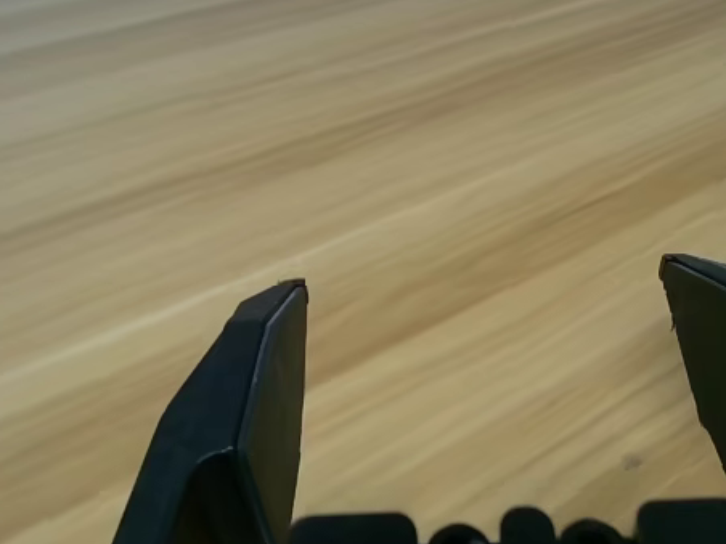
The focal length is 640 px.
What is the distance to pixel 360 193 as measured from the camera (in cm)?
37.6

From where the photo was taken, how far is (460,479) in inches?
9.54

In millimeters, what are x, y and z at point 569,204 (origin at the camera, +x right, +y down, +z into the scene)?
(121, -40, 365)

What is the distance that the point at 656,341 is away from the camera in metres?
0.28

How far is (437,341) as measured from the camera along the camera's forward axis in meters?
0.29

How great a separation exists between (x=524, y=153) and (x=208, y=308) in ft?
0.74

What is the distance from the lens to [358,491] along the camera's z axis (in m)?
0.24

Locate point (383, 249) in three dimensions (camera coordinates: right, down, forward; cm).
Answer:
(1.1, -1.2, 34.0)

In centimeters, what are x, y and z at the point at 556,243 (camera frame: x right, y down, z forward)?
(10.6, -1.6, 33.9)

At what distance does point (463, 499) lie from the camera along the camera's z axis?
0.23m

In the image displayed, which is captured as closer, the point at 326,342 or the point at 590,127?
the point at 326,342

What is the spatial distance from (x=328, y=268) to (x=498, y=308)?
0.09 meters

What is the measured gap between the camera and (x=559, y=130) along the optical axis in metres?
0.42

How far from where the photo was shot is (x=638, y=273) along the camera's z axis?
12.52 inches

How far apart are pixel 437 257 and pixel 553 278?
2.39 inches

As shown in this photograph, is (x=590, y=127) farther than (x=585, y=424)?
Yes

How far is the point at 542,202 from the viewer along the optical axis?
1.204ft

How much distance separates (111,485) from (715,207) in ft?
1.12

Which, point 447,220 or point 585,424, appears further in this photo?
point 447,220

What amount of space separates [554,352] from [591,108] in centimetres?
23.8

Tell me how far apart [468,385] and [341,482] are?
0.07m
